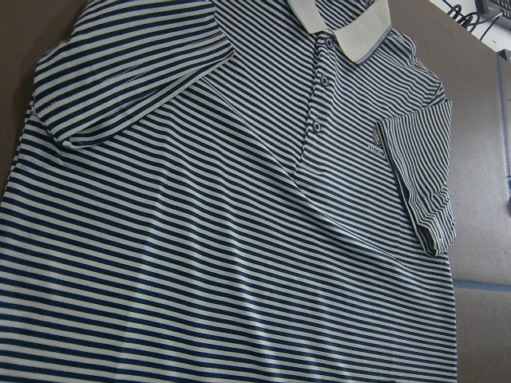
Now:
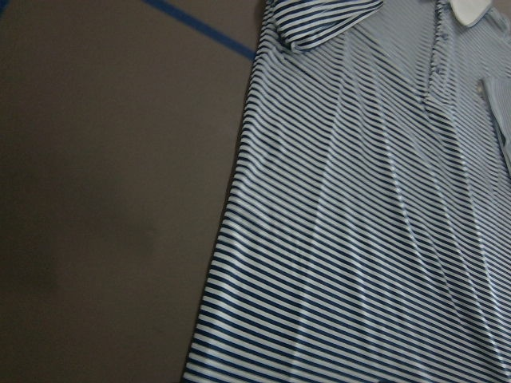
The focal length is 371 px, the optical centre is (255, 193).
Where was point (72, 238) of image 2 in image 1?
out of view
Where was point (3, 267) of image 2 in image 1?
out of view
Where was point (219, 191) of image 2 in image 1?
out of view
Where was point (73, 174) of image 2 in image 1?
out of view
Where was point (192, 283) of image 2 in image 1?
out of view
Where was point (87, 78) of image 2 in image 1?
out of view
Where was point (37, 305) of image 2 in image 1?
out of view
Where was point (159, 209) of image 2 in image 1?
out of view
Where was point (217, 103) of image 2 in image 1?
out of view
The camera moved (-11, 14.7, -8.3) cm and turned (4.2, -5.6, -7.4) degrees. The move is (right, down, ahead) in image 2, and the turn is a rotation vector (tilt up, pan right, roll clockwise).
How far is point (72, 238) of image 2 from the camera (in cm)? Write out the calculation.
Same point in image 1: out of view, so can't triangulate
Depth by eye ~ 22.6 cm
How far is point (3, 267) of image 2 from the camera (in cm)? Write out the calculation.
Same point in image 1: out of view, so can't triangulate
Depth by eye ~ 20.7 cm
